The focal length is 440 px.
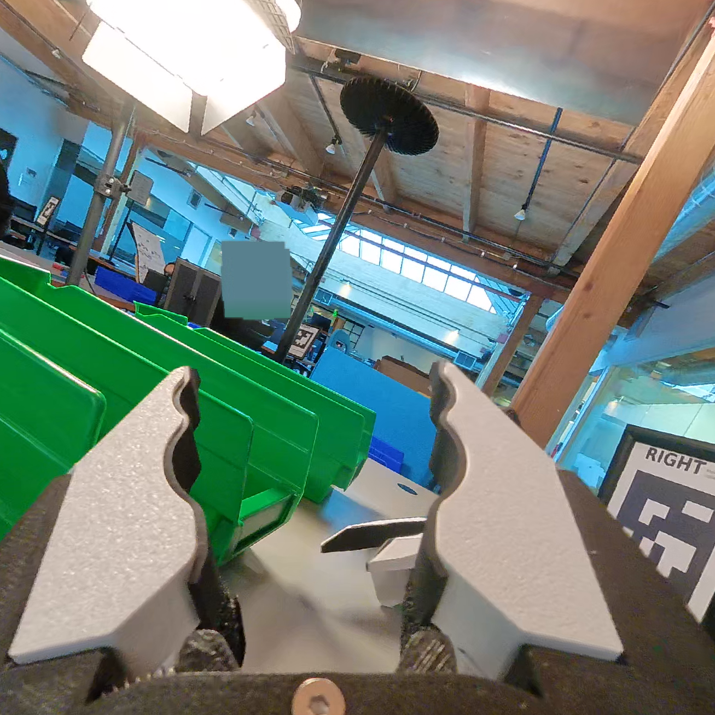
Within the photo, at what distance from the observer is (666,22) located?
2.149 meters

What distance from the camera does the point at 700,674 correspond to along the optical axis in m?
0.057

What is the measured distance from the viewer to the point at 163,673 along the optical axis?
6.0 cm

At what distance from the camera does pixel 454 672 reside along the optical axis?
0.195 feet

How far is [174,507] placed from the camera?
0.246 ft

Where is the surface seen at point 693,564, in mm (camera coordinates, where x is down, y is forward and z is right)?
(293, 616, 449)

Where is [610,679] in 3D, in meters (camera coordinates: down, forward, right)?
(0.042, 0.055, 0.032)

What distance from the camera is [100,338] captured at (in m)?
0.228

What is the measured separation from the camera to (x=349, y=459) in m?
0.421

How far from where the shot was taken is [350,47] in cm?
267.2

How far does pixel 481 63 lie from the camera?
241.7cm
